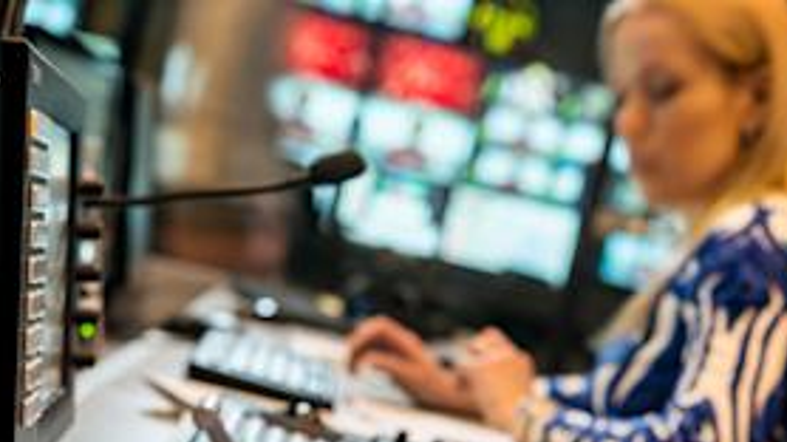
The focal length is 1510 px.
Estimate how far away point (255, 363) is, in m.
2.176
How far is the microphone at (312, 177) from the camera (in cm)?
178.2
